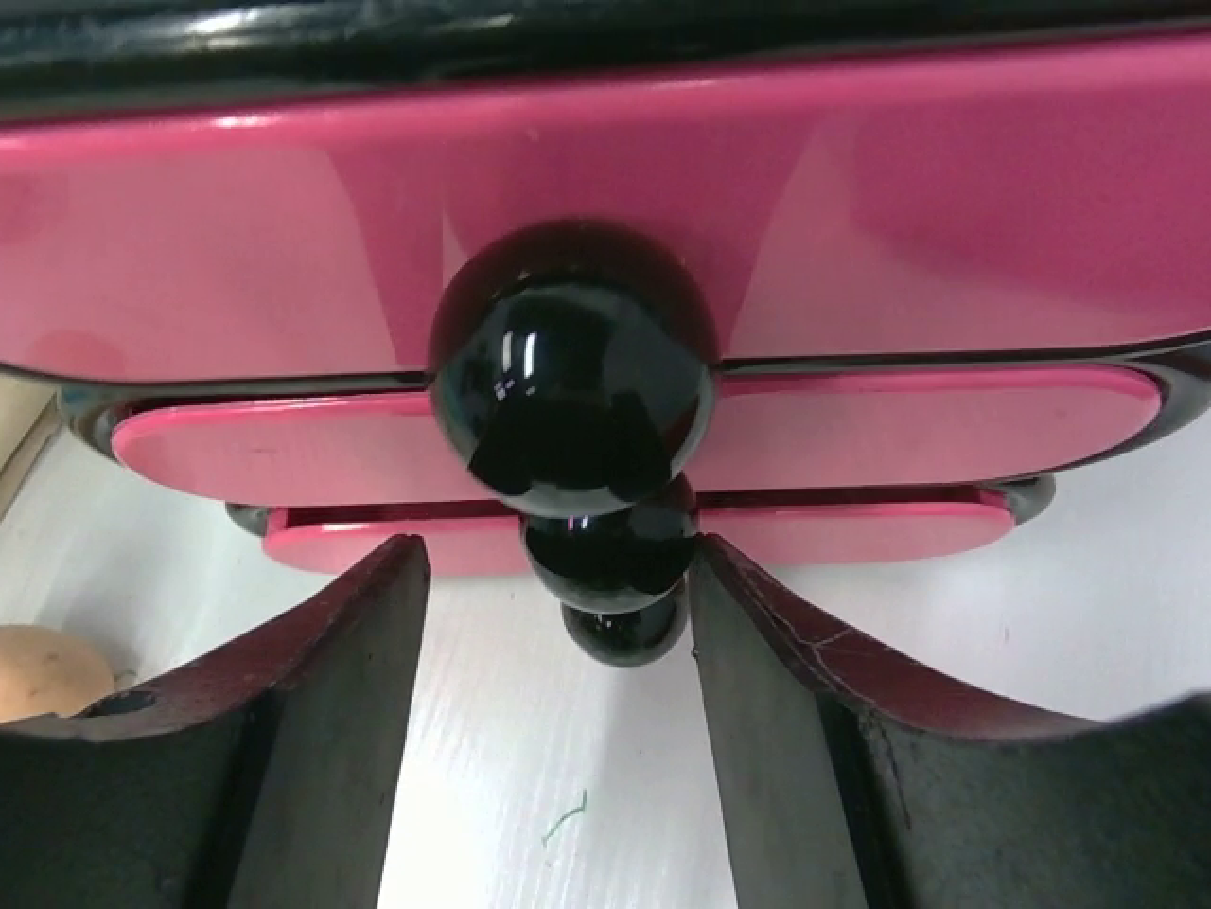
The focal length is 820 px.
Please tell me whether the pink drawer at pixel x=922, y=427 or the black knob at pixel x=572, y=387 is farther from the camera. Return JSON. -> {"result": "pink drawer"}
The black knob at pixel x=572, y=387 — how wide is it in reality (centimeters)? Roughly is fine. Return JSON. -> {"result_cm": 3}
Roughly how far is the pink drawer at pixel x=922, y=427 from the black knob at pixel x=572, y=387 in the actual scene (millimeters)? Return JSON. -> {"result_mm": 69}
